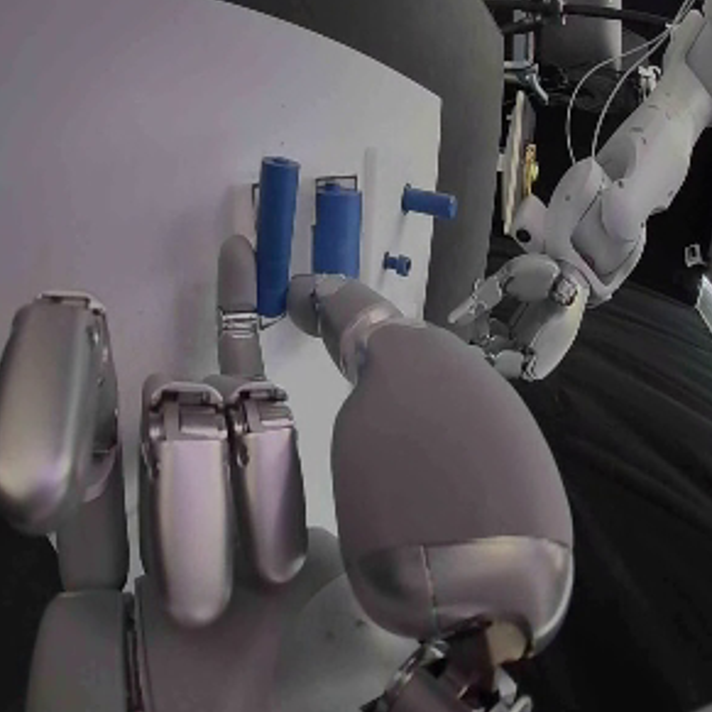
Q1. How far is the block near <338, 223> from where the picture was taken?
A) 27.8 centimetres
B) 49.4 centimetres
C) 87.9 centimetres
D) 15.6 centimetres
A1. D)

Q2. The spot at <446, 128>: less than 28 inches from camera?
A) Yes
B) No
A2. A)

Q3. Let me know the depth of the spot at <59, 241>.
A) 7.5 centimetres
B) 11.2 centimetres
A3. A)

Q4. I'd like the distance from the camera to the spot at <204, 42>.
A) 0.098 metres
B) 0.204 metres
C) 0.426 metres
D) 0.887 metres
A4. A)

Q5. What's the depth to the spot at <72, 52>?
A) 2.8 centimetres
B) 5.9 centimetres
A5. B)

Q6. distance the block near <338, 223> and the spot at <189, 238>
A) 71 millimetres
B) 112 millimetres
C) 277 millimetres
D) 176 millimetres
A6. A)

